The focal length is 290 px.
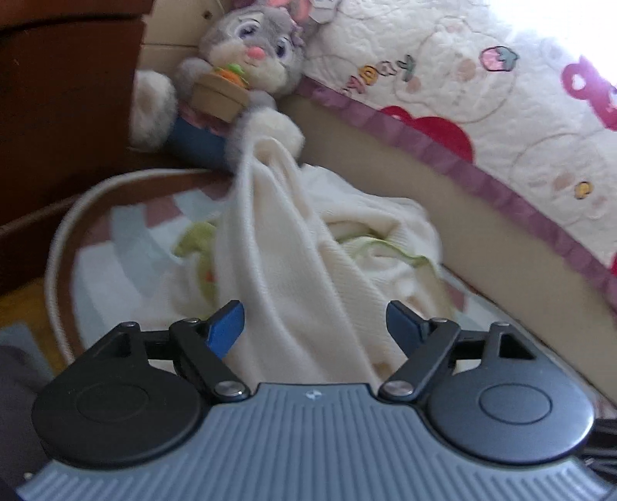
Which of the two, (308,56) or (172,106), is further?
(308,56)

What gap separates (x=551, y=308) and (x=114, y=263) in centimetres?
73.9

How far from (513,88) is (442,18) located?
184mm

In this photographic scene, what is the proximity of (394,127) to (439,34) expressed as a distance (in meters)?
0.208

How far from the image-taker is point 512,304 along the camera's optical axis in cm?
48.6

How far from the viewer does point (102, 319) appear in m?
0.211

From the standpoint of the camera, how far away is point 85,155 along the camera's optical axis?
0.206 meters

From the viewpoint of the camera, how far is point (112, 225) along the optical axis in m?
0.257

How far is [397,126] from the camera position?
47.4 centimetres

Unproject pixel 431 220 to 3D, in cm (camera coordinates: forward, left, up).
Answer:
(52.0, -22.8, 4.6)

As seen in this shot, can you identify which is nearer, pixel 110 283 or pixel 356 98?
pixel 110 283

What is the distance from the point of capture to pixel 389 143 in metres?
0.499

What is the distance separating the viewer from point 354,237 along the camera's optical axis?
0.718 feet

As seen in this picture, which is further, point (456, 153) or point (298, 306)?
point (456, 153)

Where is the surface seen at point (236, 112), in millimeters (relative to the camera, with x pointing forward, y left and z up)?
(380, 110, 192)

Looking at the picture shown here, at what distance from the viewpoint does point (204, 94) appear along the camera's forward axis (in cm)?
35.0

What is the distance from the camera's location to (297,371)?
0.486 feet

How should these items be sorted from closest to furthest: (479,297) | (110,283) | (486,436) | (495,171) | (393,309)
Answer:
(486,436) < (393,309) < (110,283) < (495,171) < (479,297)

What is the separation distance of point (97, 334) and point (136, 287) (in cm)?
6.8

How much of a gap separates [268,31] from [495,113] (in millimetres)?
409

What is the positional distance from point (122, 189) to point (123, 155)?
0.037 m

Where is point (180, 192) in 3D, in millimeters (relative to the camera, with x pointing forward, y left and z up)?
(380, 188, 74)

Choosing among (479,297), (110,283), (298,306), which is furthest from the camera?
(479,297)
